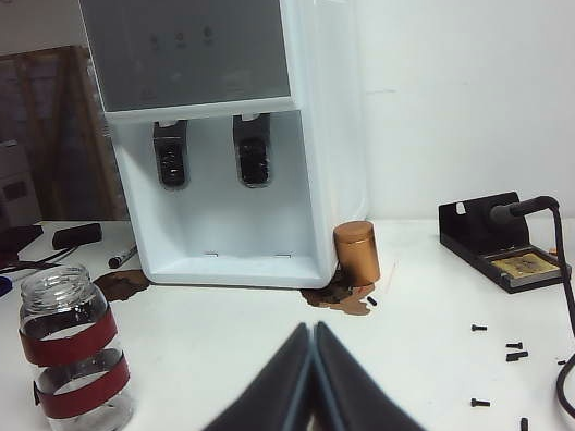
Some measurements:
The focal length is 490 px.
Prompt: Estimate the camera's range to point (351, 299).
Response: About 55.1 cm

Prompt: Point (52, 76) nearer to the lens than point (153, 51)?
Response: Nope

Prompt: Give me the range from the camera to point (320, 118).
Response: About 53.5 cm

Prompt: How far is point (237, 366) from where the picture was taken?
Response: About 46.0 cm

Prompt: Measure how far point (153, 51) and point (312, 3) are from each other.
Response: About 17.3 cm

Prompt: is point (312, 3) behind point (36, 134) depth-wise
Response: Nope

